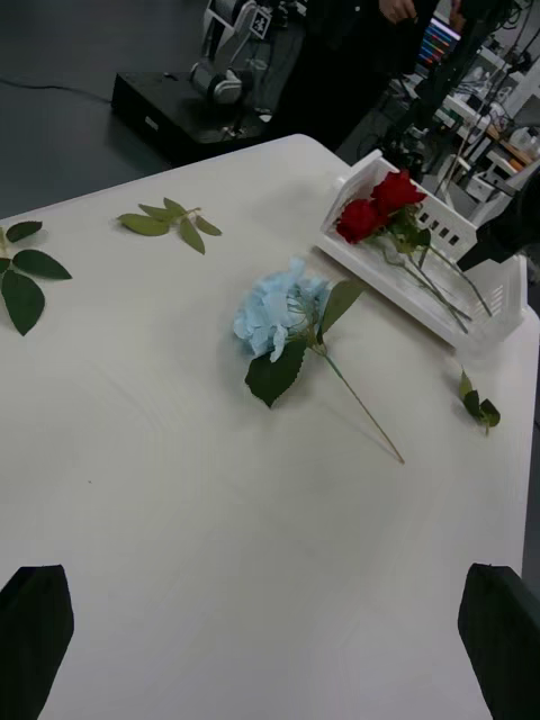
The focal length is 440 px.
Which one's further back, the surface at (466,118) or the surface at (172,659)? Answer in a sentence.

The more distant is the surface at (466,118).

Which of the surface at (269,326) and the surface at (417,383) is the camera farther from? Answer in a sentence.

The farther one is the surface at (417,383).

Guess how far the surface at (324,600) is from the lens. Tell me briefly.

Around 39.5 centimetres.

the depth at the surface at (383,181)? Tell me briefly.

78.4 centimetres, roughly.

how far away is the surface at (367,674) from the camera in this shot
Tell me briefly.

Approximately 37.1 centimetres.

